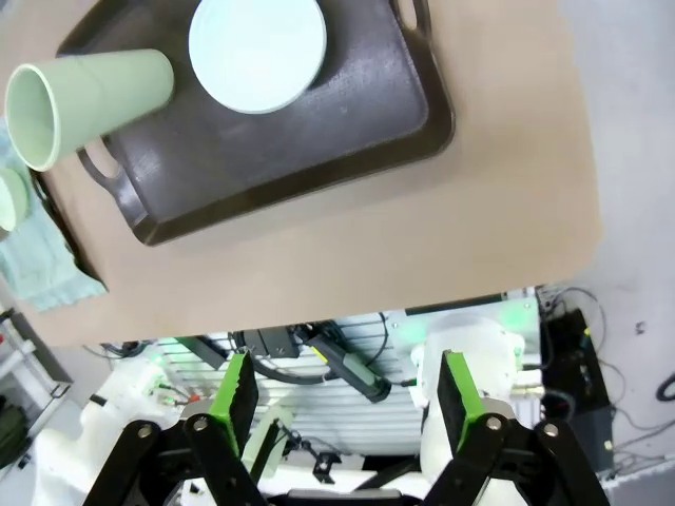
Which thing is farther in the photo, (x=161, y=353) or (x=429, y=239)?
(x=161, y=353)

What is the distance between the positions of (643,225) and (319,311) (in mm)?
1321

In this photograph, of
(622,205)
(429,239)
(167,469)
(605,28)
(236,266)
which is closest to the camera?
(167,469)

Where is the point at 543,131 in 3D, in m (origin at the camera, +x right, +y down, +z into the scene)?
(0.171, -0.111, 0.282)

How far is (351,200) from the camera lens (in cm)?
36.5

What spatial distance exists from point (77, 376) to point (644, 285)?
4.318 m

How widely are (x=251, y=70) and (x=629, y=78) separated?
4.022 ft

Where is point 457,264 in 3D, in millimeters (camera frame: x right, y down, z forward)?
(115, 3, 371)

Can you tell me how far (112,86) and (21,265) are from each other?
2.045 feet

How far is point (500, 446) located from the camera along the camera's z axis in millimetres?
90

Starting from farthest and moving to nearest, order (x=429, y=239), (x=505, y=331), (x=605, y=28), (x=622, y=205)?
(x=622, y=205)
(x=605, y=28)
(x=505, y=331)
(x=429, y=239)

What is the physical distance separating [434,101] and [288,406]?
73.6 centimetres

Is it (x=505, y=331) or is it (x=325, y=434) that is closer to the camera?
(x=505, y=331)

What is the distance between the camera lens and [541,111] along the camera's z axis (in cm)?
27.4

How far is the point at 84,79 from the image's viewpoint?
0.220 metres

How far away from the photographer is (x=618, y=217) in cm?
112.4

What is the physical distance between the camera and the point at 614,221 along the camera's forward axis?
1138mm

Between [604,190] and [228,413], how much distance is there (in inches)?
55.04

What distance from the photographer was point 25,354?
2998mm

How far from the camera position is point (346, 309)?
438 millimetres

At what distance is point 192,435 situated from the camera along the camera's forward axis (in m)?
0.093

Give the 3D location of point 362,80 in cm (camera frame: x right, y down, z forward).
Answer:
(1.7, -15.2, 29.7)

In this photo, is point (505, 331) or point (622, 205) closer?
point (505, 331)
